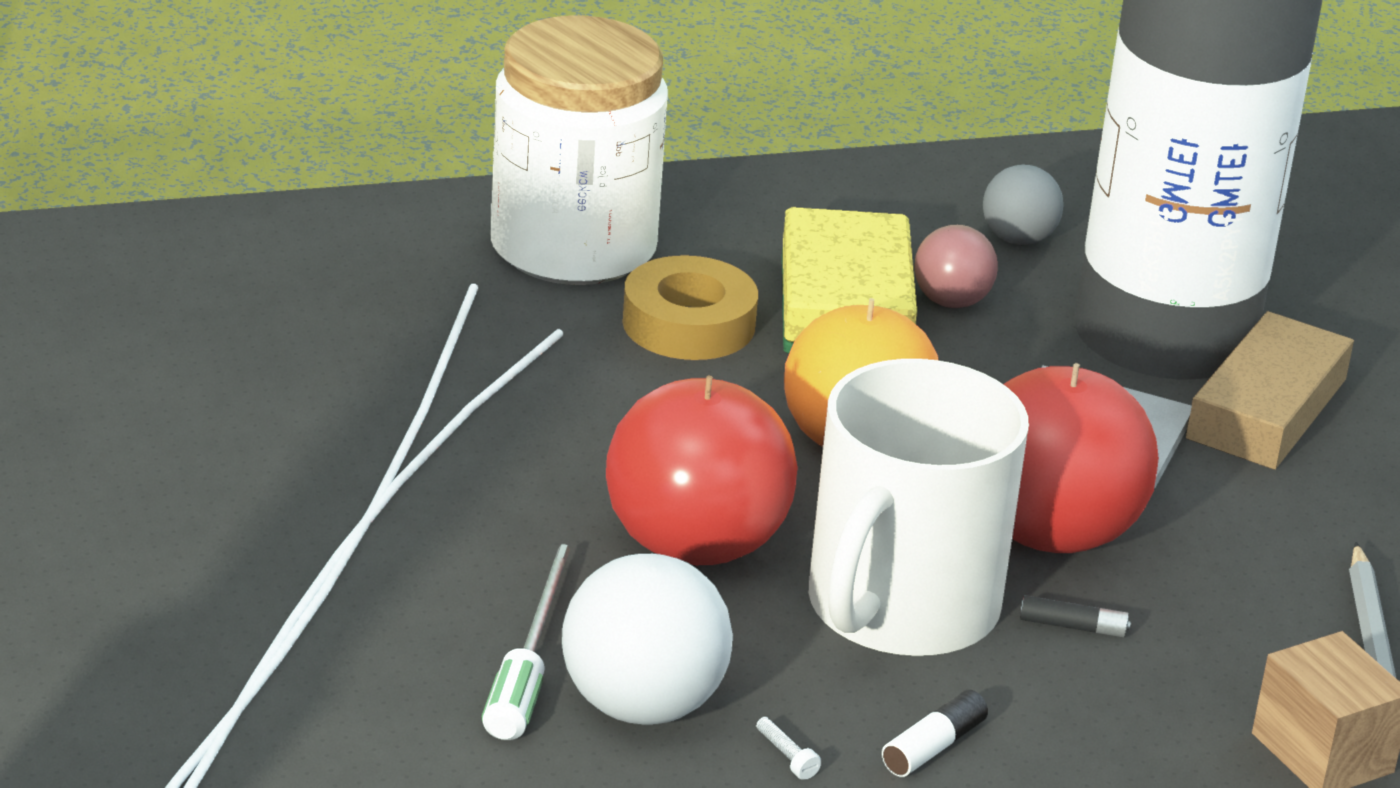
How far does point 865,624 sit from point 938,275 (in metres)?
0.279

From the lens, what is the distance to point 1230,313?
1.509 meters

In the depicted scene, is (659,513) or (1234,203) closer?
(659,513)

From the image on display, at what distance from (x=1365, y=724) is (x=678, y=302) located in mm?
428

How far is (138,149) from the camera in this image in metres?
2.927

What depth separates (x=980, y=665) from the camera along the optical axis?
1327 millimetres

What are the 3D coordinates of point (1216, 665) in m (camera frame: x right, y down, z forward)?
(0.213, 0.112, 1.338)

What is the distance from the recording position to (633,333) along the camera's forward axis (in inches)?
59.71

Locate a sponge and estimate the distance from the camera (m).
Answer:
(843, 265), 1.535 m

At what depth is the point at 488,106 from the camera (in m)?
3.041

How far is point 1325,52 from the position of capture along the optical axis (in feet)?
10.688

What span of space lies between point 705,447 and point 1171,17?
0.976 ft

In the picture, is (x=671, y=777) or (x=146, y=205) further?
(x=146, y=205)

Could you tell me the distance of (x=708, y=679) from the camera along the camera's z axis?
125.4 cm

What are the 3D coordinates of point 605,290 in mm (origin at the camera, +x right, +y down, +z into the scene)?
(-45, -50, 1555)

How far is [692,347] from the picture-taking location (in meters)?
1.505

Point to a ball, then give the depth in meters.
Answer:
(956,266), 1.537 meters

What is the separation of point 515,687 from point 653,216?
1.175ft

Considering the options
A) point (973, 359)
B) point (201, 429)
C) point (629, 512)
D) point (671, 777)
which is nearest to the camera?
point (671, 777)
